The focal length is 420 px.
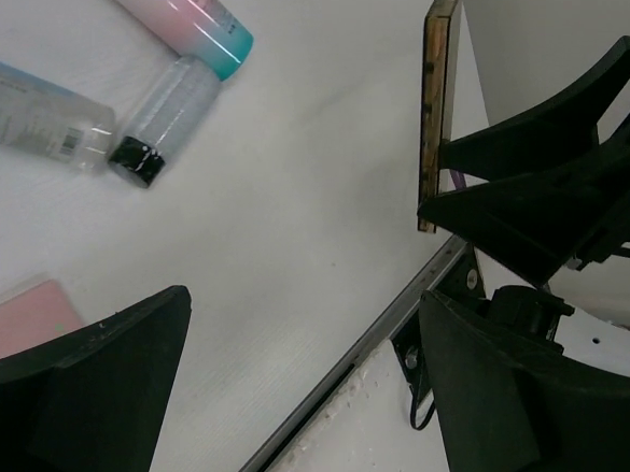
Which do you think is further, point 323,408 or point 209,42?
point 323,408

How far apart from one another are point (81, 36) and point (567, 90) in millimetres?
291

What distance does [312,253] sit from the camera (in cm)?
39.9

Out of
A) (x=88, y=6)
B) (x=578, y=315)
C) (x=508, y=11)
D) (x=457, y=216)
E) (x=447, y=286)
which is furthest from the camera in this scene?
(x=508, y=11)

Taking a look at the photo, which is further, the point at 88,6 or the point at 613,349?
the point at 613,349

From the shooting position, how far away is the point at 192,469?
0.32m

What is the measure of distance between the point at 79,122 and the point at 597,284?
82.6cm

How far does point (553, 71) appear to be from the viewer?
0.61 metres

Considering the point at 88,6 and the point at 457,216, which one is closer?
the point at 457,216

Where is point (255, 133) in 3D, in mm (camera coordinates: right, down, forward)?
(-49, -84, 349)

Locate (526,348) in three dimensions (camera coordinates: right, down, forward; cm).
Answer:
(4.6, 2.5, 9.0)

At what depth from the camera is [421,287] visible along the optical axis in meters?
0.52

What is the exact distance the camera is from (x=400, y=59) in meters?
0.47

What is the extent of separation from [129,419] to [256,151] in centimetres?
27.3

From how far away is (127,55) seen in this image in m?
0.28

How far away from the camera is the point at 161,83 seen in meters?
0.28

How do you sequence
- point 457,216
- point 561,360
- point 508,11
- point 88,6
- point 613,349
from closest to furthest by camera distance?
point 561,360 < point 457,216 < point 88,6 < point 613,349 < point 508,11

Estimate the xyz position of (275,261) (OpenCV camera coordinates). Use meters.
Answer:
(-0.035, 0.023, 0.369)

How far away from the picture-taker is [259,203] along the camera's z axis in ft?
1.16

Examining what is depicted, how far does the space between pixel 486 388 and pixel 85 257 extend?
0.26m

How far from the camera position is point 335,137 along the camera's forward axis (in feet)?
1.35

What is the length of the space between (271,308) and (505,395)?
30.0cm

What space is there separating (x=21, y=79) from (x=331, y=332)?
12.52 inches
